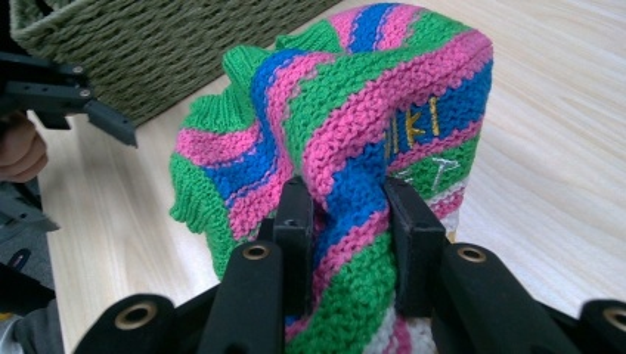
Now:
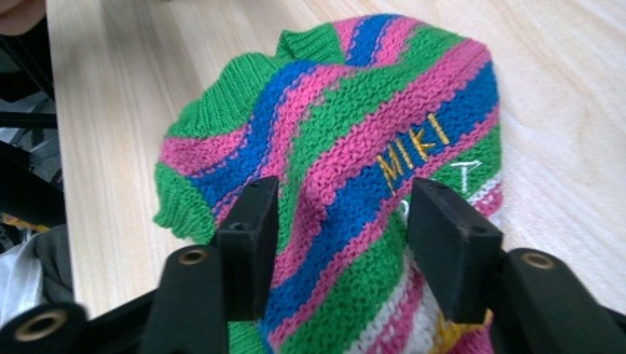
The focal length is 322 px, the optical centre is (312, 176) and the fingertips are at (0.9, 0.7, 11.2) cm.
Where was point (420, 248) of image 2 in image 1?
[261, 291]
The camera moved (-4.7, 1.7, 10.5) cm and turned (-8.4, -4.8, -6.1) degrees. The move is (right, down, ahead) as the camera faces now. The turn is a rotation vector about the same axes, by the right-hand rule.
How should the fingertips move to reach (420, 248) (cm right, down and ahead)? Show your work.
Match in image 1: (261, 291)
Lens distortion: small
Corrected for the turn = (261, 291) rotated by (8.4, 4.8, 6.1) degrees = (281, 235)
Parallax in x = 281 - 420 = -139 px
Pixels from centre = 281 - 312 = -31 px
Depth = (focal length × move right - pixels from centre × move ahead) / parallax = (322 × (-4.7) - (-31) × 10.5) / (-139) = (-1513.4 - (-325.5)) / (-139) = -1187.9 / (-139) = 8.5 cm
Right of the camera = (x - centre x) × depth / focal length = (420 - 312) × 8.5 / 322 = 2.9 cm
Down from the camera = (y - centre y) × depth / focal length = (248 - 176) × 8.5 / 322 = 1.9 cm
Offset = (right, down, depth) - fingertips = (2.9, 1.9, 8.5) - (0.9, 0.7, 11.2) = (2.0, 1.2, -2.7) cm
Would the fingertips close on that exact spot? maybe
